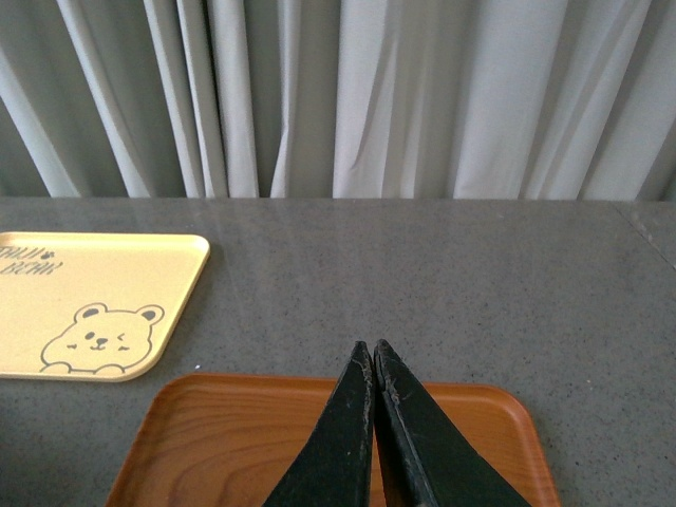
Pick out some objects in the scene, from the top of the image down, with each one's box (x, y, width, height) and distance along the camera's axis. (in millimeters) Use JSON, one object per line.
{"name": "gray curtain", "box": [0, 0, 676, 200], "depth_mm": 545}
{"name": "yellow bear tray", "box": [0, 232, 209, 149], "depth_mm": 448}
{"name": "brown wooden tray", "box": [107, 374, 453, 133], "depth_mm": 324}

